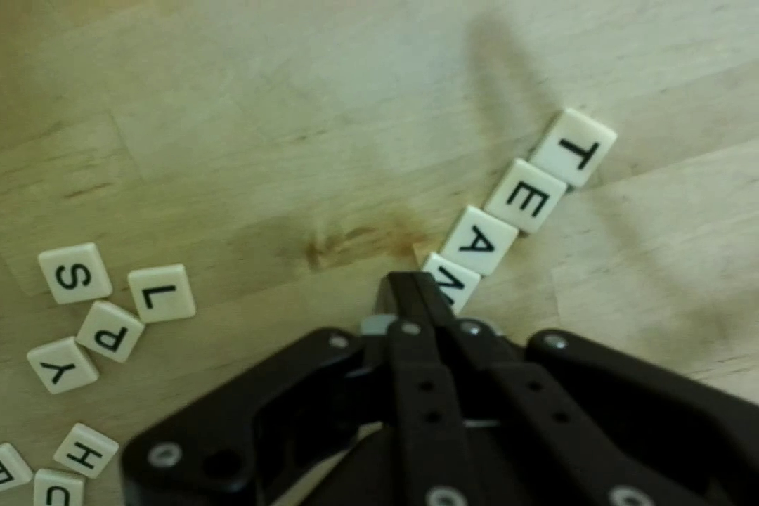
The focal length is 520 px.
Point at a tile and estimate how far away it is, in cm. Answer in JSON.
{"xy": [524, 199], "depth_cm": 16.1}
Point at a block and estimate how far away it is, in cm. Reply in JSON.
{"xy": [574, 146], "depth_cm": 15.6}
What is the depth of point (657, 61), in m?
0.147
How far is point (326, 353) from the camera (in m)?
0.115
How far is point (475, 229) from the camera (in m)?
0.165
